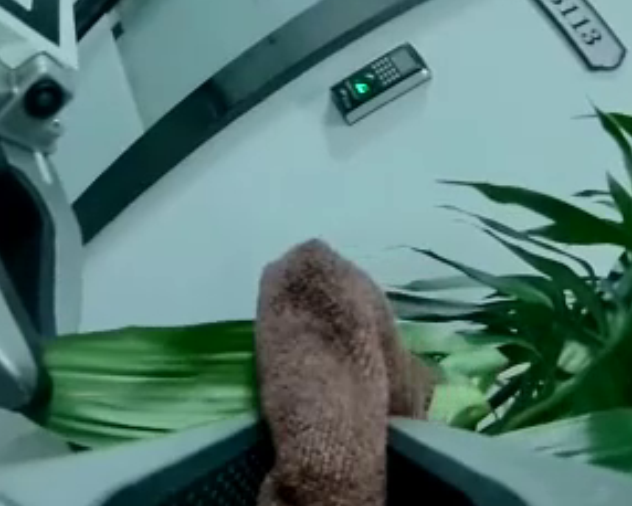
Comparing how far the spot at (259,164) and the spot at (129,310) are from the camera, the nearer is the spot at (259,164).
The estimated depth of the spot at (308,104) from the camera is 66.7 cm.
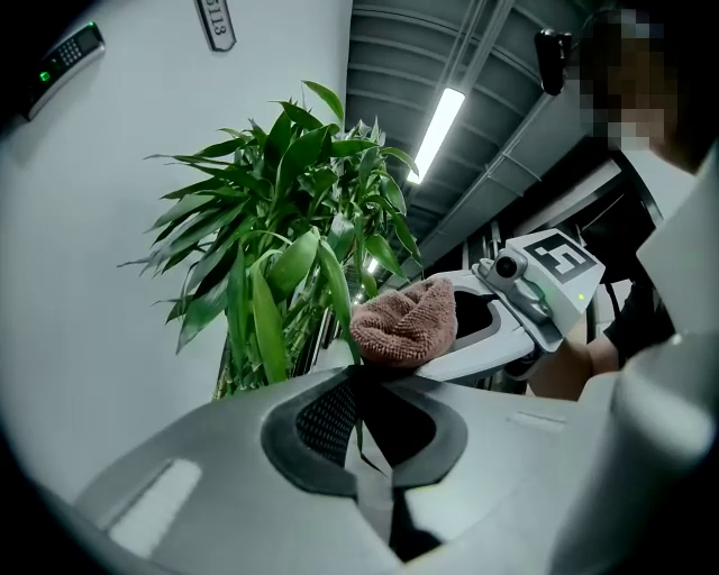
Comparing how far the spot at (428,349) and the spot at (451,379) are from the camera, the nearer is the spot at (428,349).
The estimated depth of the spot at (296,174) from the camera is 28.3 cm.
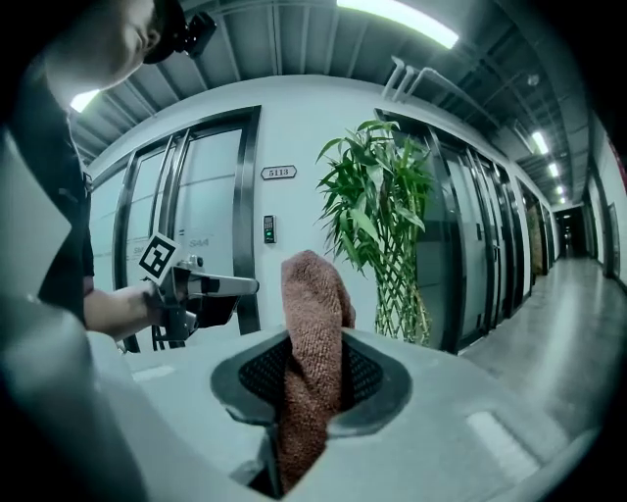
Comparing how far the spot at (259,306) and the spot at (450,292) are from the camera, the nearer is the spot at (259,306).
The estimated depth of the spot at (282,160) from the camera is 101.8 cm.
